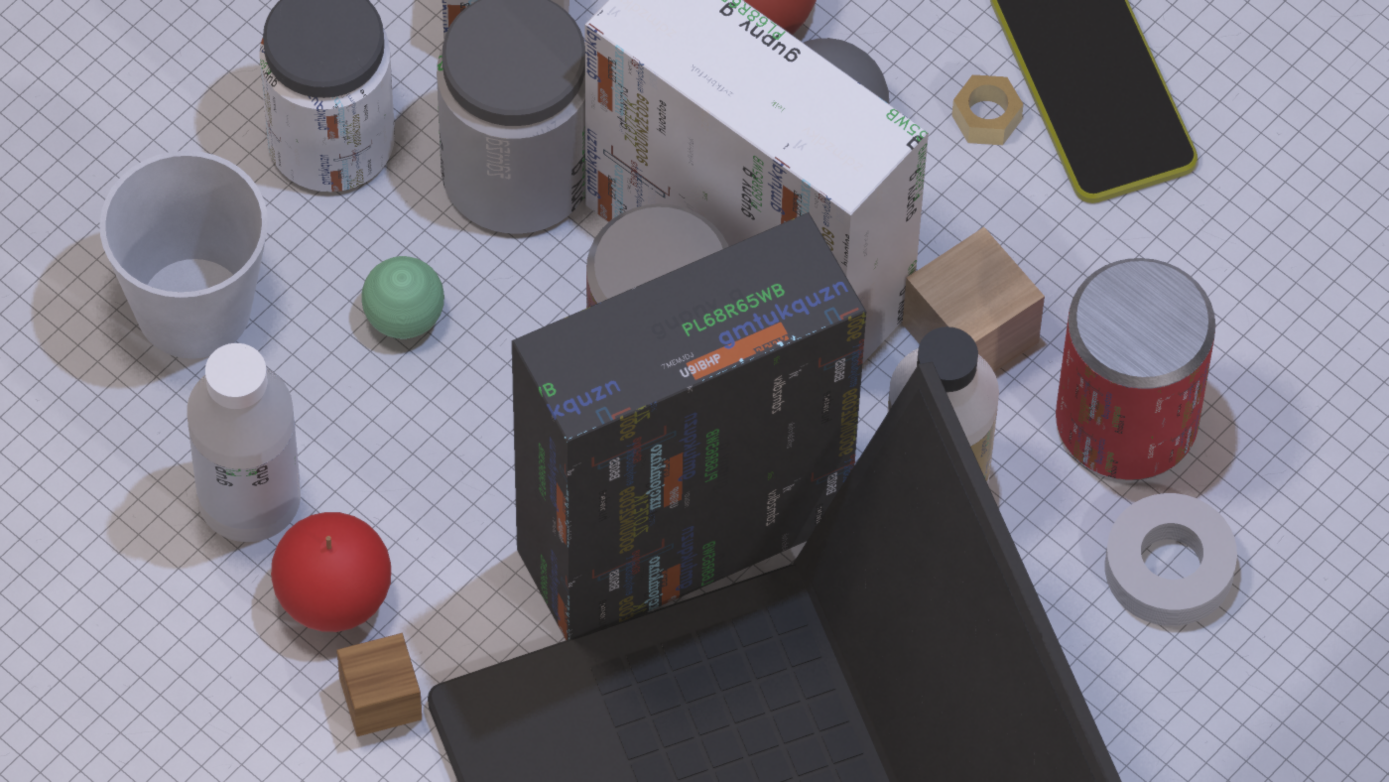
Can the hand, opened 0.15 feet, get around the roll of tape at [1184, 528]? Reply YES or NO.
NO
